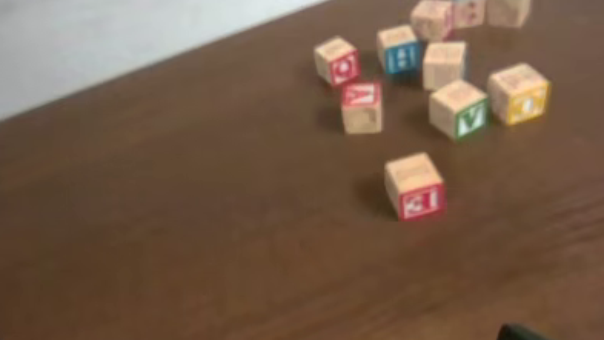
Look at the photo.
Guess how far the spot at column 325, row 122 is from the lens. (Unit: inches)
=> ~18.0 in
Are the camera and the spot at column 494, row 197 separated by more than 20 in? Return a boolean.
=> false
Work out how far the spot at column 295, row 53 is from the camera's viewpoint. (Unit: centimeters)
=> ~54.8 cm
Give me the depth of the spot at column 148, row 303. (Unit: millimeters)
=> ~351 mm
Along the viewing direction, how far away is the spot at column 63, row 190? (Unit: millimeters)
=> ~462 mm
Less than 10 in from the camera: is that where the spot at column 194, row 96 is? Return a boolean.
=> false
